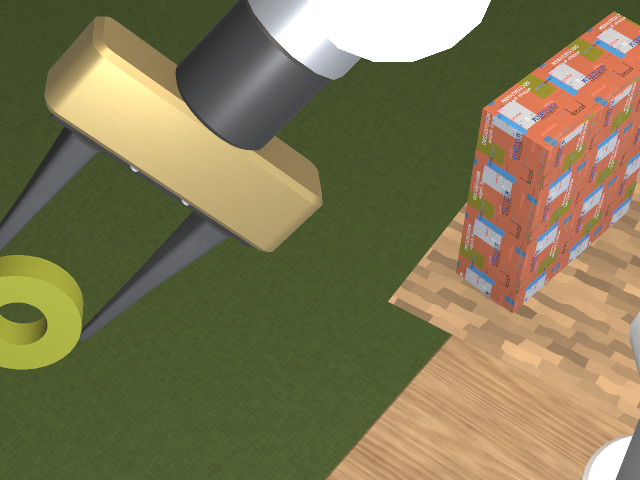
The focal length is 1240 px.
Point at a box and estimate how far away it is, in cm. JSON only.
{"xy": [554, 164], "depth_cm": 94.7}
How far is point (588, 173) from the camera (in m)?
1.014
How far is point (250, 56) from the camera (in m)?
0.604
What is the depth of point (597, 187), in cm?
105.0
